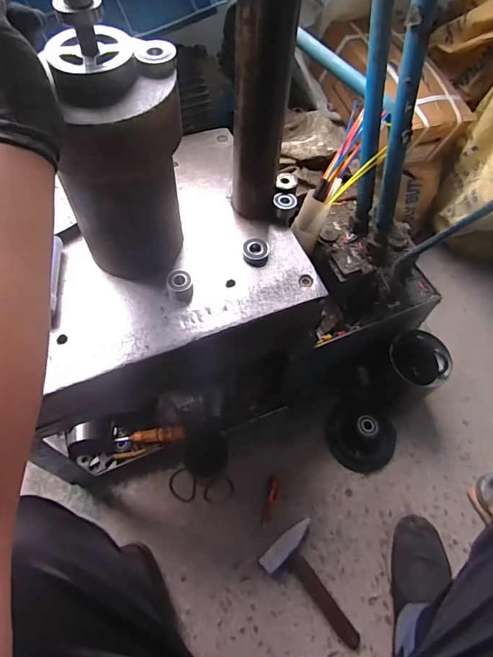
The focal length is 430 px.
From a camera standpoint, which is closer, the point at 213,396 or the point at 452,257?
the point at 213,396

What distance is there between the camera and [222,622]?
0.808 meters

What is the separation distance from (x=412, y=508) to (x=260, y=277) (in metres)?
0.604

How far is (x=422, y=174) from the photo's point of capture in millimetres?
1070

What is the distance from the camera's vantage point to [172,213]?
1.811 feet

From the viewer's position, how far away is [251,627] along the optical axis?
0.807 metres

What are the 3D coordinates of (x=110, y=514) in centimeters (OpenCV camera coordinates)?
(-26.5, 35.2, 88.3)

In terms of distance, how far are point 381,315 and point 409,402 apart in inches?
11.02

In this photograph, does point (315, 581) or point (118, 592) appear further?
point (315, 581)

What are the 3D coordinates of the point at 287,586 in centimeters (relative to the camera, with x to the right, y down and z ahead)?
(7.3, 45.3, 83.7)

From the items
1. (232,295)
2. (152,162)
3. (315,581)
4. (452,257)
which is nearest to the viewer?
(152,162)

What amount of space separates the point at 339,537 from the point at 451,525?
0.722 ft

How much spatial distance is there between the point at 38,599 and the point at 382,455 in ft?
2.327

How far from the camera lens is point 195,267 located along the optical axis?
596mm

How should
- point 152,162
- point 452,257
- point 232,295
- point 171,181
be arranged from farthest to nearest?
1. point 452,257
2. point 232,295
3. point 171,181
4. point 152,162

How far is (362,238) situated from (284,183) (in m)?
0.183

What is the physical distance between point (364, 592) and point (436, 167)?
0.980 meters

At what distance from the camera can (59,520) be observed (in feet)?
1.434

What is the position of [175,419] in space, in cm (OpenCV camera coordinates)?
(-14.0, 17.0, 87.0)

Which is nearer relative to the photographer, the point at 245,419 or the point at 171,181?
the point at 171,181

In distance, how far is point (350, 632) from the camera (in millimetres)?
801

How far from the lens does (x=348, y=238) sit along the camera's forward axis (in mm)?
734

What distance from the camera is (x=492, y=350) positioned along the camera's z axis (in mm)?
1080
